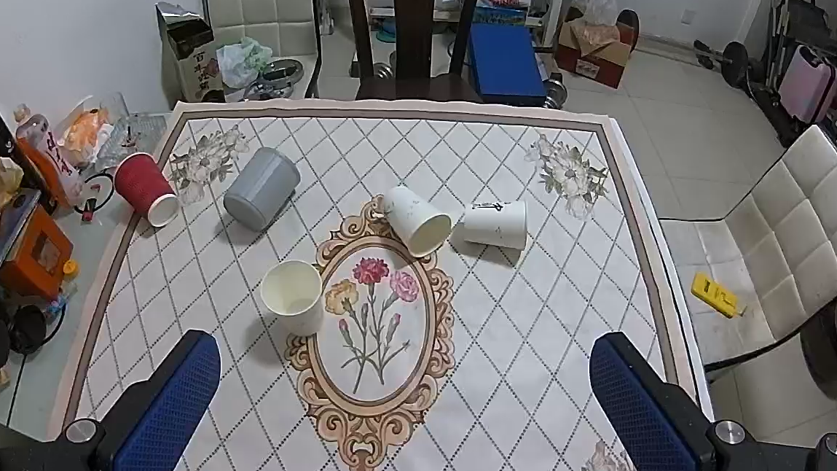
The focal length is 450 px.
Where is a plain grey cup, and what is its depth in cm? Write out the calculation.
Pixel: (267, 180)
Edge pixels: (238, 220), (285, 157)
Size in pixels = sqrt((285 - 238)**2 + (220 - 157)**2) = 79 px
Actual size ~ 11.8 cm
Depth = focal length * actual size / size in pixels = 450 * 11.8 / 79 = 67.2 cm
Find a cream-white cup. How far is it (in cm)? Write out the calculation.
Pixel: (291, 285)
Edge pixels: (262, 300), (322, 297)
Size in pixels = sqrt((322 - 262)**2 + (300 - 297)**2) = 60 px
Actual size ~ 7.2 cm
Depth = focal length * actual size / size in pixels = 450 * 7.2 / 60 = 54.0 cm
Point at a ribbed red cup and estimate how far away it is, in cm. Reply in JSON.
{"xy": [142, 183], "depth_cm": 62.6}
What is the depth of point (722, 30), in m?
2.346
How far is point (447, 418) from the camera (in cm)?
49.2
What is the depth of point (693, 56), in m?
2.489
